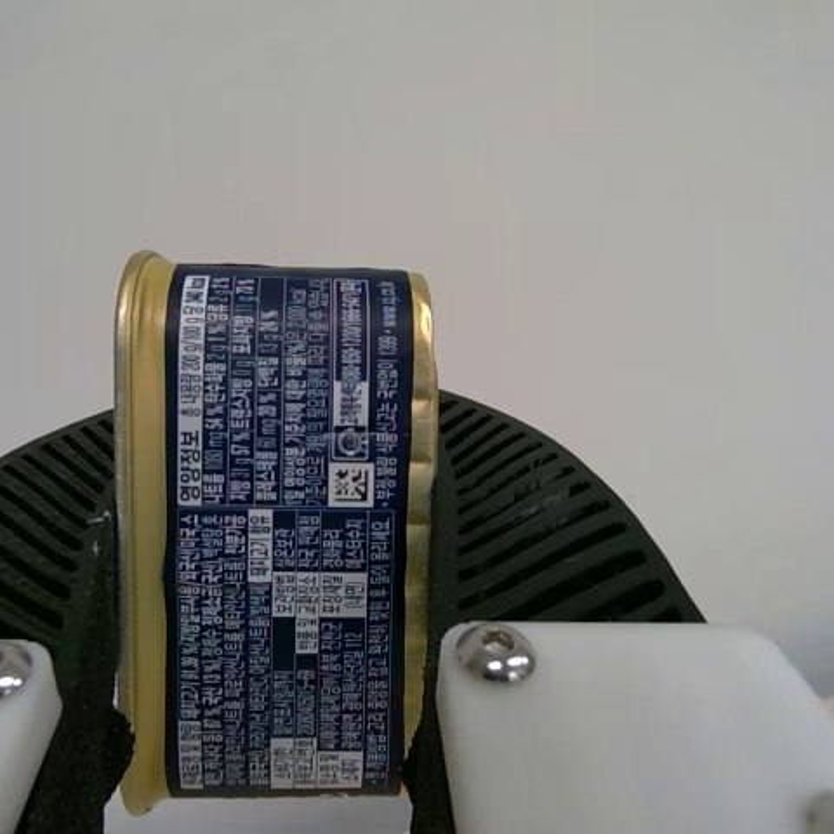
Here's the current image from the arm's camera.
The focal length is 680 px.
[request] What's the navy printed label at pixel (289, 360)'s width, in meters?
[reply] Roughly 0.035 meters.
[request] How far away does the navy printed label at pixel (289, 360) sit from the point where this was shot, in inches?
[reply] Roughly 3.9 inches.
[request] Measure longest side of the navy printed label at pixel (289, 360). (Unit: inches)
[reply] Roughly 3.2 inches.
